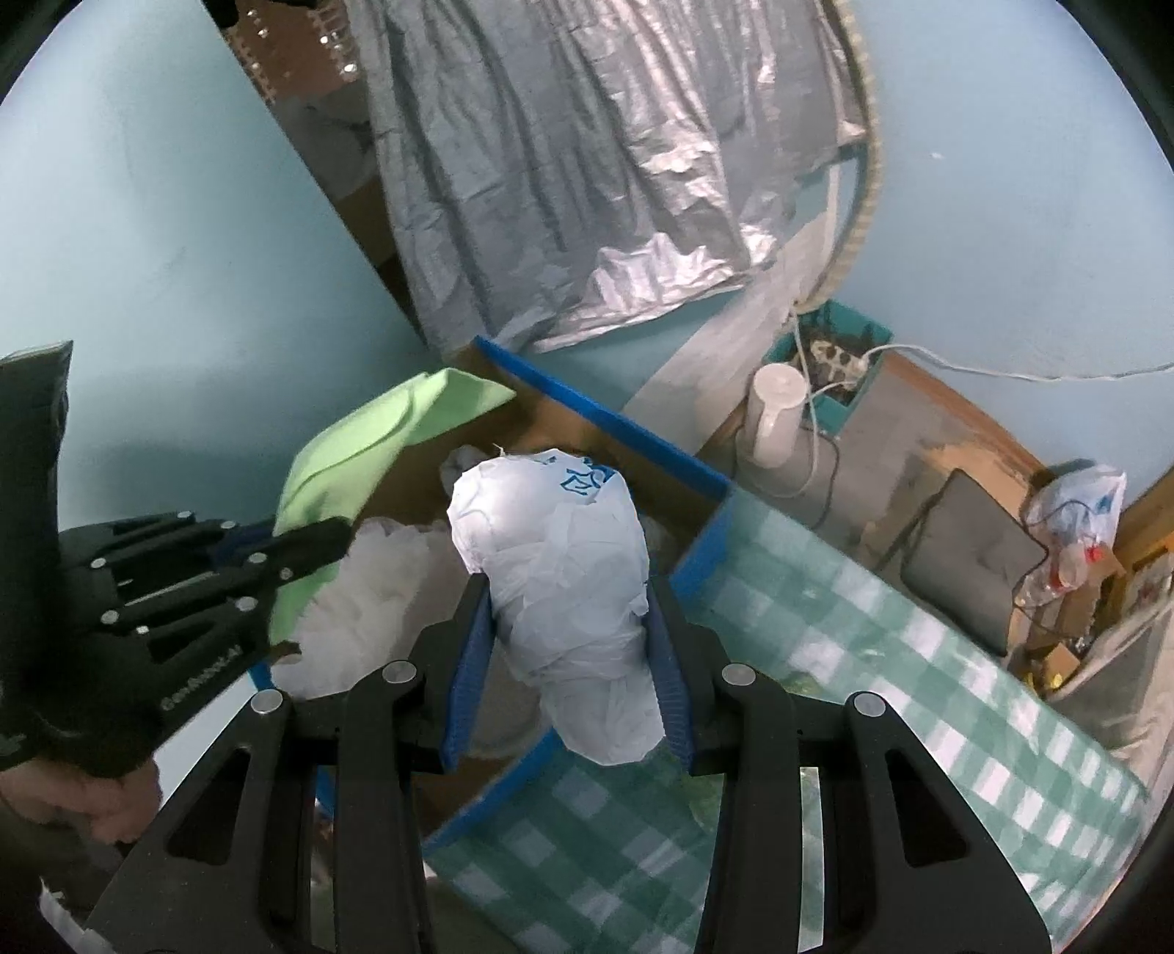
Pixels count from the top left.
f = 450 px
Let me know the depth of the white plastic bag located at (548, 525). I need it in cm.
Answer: 10.6 cm
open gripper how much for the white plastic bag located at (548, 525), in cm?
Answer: 3.9 cm
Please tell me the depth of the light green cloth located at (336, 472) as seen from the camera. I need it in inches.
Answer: 6.2 in
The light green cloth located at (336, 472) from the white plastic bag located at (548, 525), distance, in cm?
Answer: 10.0 cm
